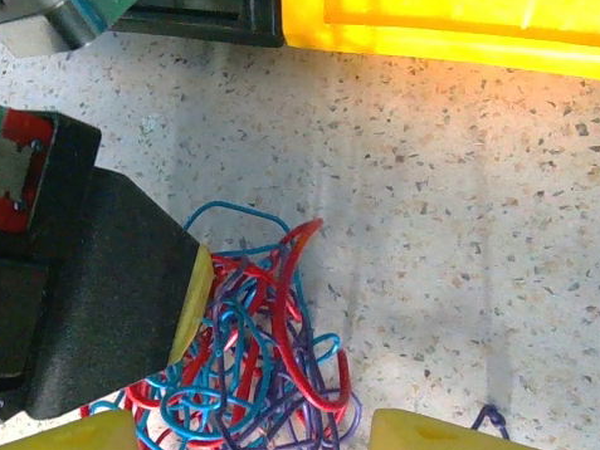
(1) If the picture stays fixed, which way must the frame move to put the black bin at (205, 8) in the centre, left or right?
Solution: Left.
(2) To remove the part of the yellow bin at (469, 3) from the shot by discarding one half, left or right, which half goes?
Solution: Right.
